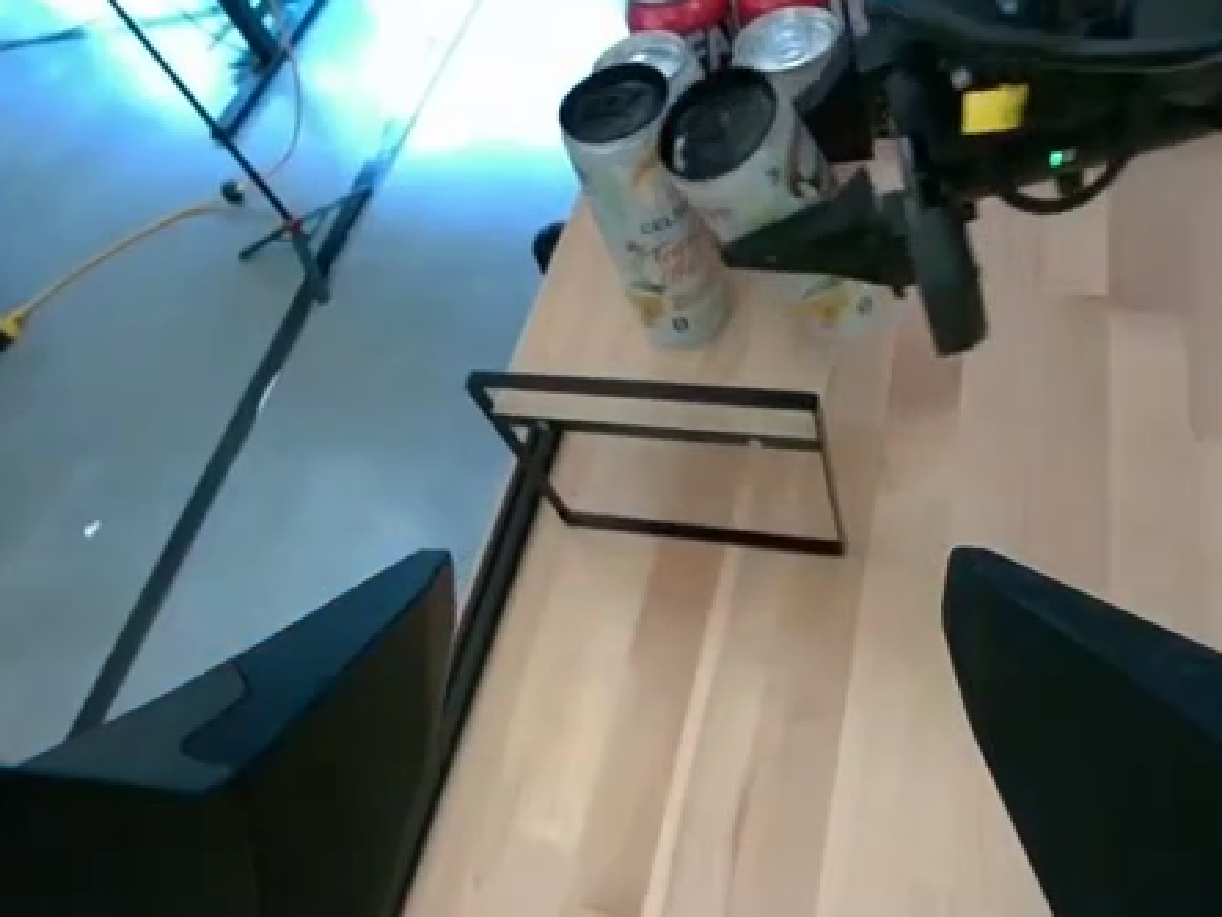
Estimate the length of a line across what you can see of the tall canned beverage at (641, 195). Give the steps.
Actual span ≈ 16.1 cm
Edges: (603, 69), (687, 345)
Span in the image = √((687 - 603)² + (345 - 69)²) = 288 px
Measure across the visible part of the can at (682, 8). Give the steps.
Actual span ≈ 6.0 cm
Edges: (628, 8), (730, 8)
Span in the image = 730 - 628 = 102 px
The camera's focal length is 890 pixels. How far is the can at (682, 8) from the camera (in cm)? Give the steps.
Distance from the camera = focal length × actual span / span in the image = 890 × 6.0 / 102 = 52.4 cm
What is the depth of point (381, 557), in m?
1.743
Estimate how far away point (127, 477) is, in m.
2.081
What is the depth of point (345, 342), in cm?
211.5
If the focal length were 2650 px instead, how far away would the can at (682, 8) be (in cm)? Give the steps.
Distance from the camera = focal length × actual span / span in the image = 2650 × 6.0 / 102 = 155.9 cm
